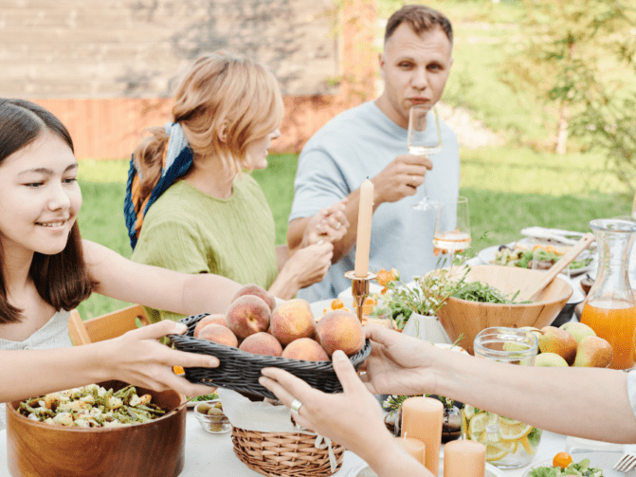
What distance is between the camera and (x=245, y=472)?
5.38 feet

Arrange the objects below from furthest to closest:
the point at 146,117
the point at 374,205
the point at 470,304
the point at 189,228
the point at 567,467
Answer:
the point at 146,117 → the point at 374,205 → the point at 189,228 → the point at 470,304 → the point at 567,467

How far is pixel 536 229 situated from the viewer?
360cm

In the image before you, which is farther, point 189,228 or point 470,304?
point 189,228

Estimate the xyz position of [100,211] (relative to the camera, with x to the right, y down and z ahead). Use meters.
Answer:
(-2.15, -0.26, 7.53)

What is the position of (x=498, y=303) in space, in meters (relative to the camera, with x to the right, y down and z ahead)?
(0.50, 0.18, 2.04)

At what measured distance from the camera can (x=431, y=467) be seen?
1.58 meters

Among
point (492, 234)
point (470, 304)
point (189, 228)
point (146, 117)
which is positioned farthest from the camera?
point (146, 117)

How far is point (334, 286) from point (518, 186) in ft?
19.2

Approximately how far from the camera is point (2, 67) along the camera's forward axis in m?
8.96

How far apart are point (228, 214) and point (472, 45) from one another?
9.49m

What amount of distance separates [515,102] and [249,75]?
939cm

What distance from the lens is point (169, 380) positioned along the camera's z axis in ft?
5.09

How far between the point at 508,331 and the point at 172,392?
2.63ft

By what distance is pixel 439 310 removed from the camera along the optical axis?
215 centimetres

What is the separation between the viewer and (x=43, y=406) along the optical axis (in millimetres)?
1685

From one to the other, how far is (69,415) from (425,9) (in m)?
2.79

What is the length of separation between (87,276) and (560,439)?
1515 millimetres

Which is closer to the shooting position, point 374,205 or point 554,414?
point 554,414

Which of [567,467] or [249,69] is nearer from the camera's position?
[567,467]

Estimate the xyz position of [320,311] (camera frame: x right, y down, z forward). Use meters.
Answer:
(0.01, 0.23, 2.31)

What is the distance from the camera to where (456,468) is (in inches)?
58.0

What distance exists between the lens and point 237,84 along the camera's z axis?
2.94m
